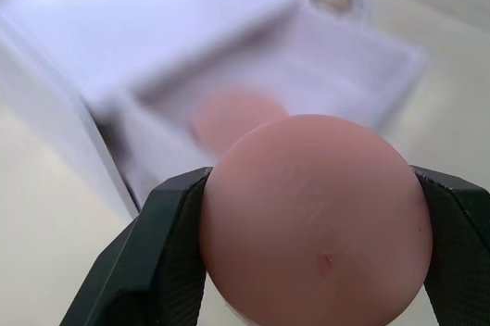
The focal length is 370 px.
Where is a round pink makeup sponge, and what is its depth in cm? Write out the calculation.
Pixel: (316, 237)
Edge pixels: (202, 215), (431, 243)
Size in the image = √((431 − 202)² + (243 − 215)²) = 231 px
Actual size ≈ 5.1 cm
Distance = focal length × actual size ÷ size in the image = 370 × 5.1 ÷ 231 = 8.2 cm
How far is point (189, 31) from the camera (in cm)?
20.5
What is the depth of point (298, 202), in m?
0.078
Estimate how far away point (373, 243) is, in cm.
7.5
